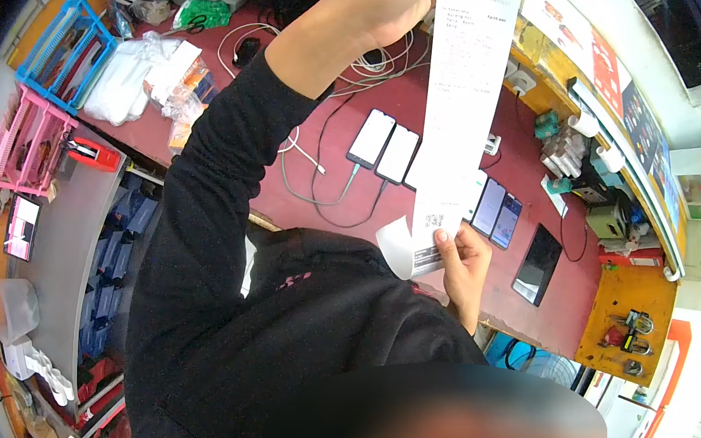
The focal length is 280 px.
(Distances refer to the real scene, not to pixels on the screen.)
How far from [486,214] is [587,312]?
727 millimetres

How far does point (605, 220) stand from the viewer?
2.459 ft

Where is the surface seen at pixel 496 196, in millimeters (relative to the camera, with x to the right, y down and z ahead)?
(438, -76, 757)

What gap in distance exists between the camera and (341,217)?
0.68 m

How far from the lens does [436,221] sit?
0.982 ft

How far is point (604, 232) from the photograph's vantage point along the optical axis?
781mm

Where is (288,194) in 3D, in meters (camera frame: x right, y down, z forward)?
(-0.152, -0.061, 0.668)

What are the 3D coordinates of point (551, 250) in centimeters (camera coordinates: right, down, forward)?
(71.7, 9.9, 79.8)

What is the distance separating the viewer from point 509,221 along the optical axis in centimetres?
75.8

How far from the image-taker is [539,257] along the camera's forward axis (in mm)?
792

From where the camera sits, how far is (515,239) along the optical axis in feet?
2.51

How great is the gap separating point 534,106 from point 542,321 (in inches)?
31.42

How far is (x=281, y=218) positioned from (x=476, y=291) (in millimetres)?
489

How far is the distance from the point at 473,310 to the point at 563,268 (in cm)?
80.4

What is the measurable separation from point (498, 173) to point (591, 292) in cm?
72.5

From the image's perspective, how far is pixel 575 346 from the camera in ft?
2.57

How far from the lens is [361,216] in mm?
682
